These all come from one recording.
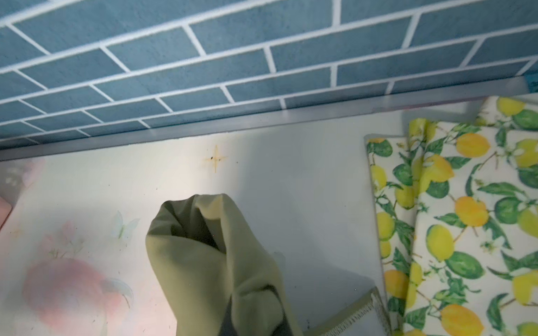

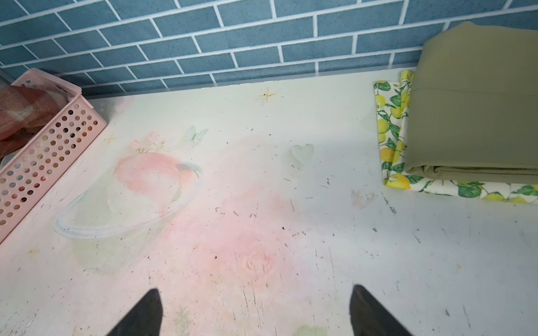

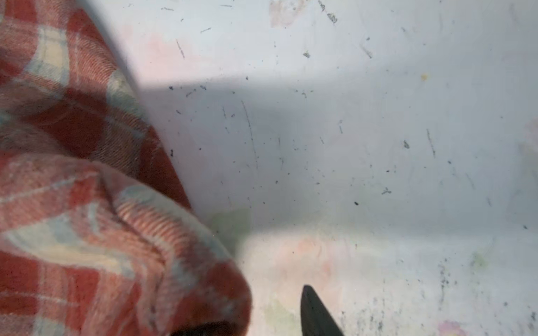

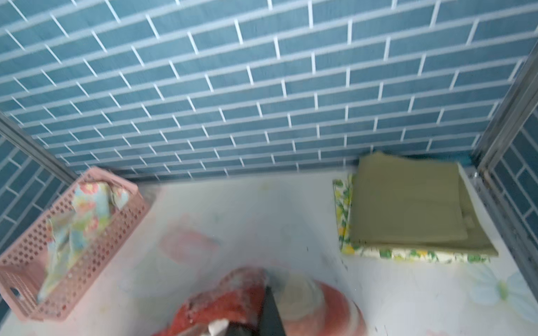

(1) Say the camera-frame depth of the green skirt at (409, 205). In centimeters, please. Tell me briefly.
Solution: The depth is 49.1 cm.
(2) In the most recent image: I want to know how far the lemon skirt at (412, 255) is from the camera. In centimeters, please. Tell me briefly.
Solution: Somewhere near 46.8 cm.
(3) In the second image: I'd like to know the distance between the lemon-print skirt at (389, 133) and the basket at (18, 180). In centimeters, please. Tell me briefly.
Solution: It's about 60.5 cm.
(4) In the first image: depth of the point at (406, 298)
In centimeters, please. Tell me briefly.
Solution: The camera is 19.9 cm from the point at (406, 298).
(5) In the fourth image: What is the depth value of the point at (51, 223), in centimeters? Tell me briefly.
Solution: It's about 64.7 cm away.
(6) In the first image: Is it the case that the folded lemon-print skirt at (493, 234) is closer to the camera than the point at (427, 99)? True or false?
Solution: true
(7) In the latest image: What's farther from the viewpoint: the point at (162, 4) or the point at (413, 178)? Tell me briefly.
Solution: The point at (413, 178).
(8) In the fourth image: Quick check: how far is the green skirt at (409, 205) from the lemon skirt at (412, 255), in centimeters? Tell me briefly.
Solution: 8.6 cm or so.
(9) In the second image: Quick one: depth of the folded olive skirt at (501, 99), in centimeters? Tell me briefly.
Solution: That's 29.0 cm.
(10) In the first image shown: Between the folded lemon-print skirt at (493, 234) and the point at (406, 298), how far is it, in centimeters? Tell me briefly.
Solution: approx 8.1 cm
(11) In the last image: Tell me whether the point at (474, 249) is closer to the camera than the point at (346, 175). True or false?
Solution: true
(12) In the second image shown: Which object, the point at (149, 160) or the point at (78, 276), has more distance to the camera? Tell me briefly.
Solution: The point at (149, 160).
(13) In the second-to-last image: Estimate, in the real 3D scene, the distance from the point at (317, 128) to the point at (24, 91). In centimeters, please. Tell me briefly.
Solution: Estimated: 23.2 cm.
